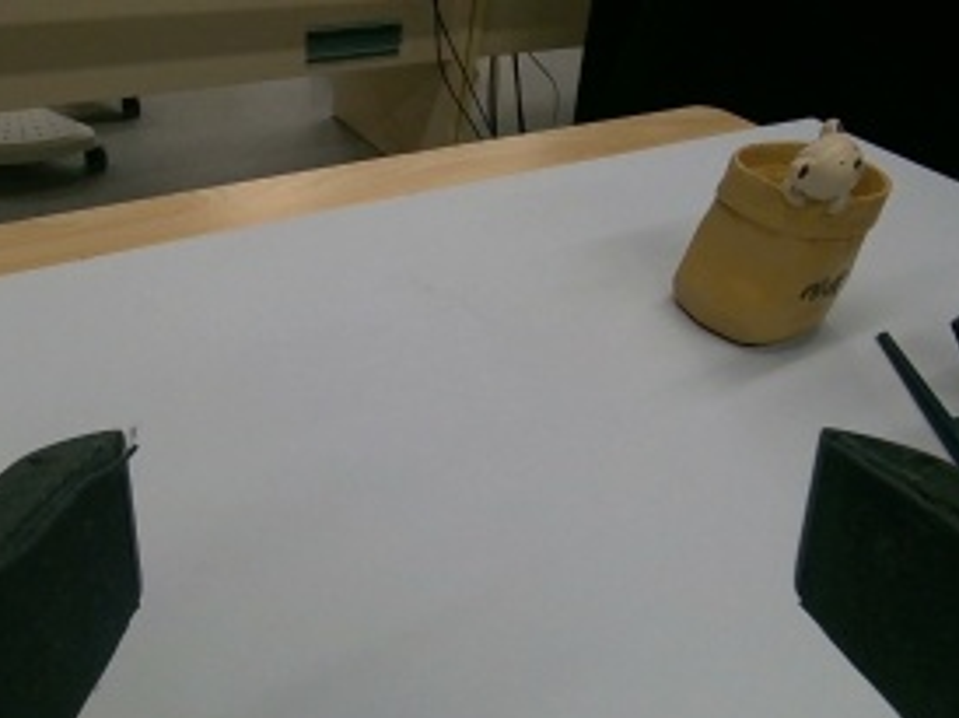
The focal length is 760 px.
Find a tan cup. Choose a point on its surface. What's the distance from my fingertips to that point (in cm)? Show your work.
Where the fingertips would meet: pixel (454, 470), depth ≈ 11.4 cm
Tan cup: pixel (771, 250), depth ≈ 34.5 cm
Forward = object depth - fingertip depth = 34.5 - 11.4 = 23.1 cm
Right of the fingertips ≈ 16.4 cm
Down from the fingertips ≈ -8.5 cm
Distance = sqrt(forward^2 + right^2 + down^2) = sqrt(23.1^2 + 16.4^2 + (-8.5)^2) = 29.6 cm
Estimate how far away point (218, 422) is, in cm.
30.7
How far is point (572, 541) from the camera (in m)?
0.27
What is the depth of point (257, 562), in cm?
25.6
